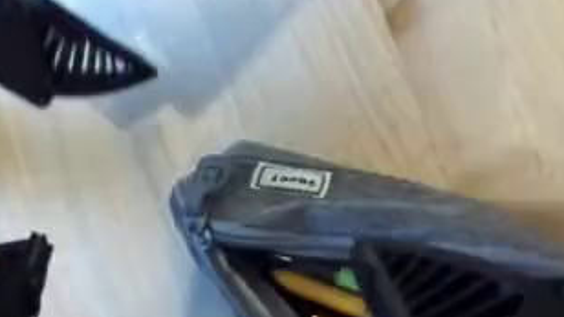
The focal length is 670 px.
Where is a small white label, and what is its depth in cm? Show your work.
Pixel: (273, 176)
Edges: (254, 175), (328, 184)
Size in the image = sqrt((328 - 254)**2 + (184 - 175)**2) = 75 px
Physical size ~ 3.6 cm
Depth = focal length * physical size / size in the image = 670 * 3.6 / 75 = 32.2 cm
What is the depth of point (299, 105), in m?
0.371
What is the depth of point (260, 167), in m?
0.322
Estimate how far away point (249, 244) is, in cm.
29.5
